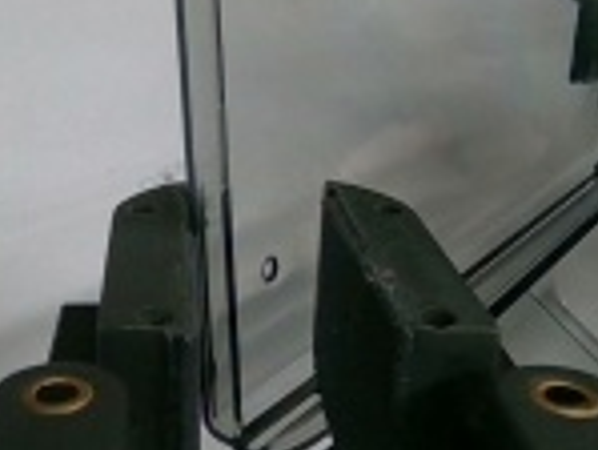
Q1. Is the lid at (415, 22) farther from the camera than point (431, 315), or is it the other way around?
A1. It would be the lid at (415, 22).

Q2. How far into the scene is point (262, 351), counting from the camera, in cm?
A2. Close to 10.0 centimetres.

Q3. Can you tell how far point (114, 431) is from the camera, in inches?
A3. Point (114, 431) sits about 2.5 inches away.

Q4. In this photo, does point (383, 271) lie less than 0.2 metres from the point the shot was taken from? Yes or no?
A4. Yes

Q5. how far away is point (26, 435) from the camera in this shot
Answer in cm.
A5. 6.1 centimetres, roughly.

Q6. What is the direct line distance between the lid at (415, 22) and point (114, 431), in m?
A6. Roughly 0.099 metres in a straight line.

